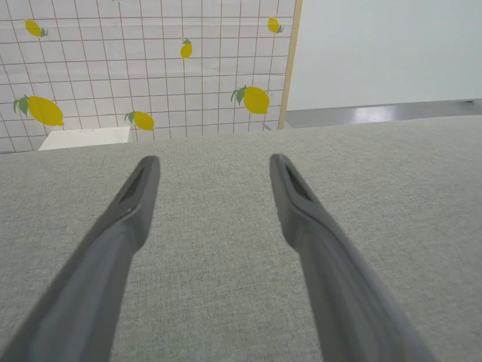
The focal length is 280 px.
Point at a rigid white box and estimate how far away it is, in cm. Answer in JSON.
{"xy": [85, 136], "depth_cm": 78.9}
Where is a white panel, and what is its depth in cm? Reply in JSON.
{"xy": [414, 22], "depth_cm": 98.8}
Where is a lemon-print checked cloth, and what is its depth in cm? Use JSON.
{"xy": [68, 33], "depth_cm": 68.2}
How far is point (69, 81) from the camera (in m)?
0.742
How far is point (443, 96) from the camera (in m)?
1.177
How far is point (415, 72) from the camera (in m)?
1.097
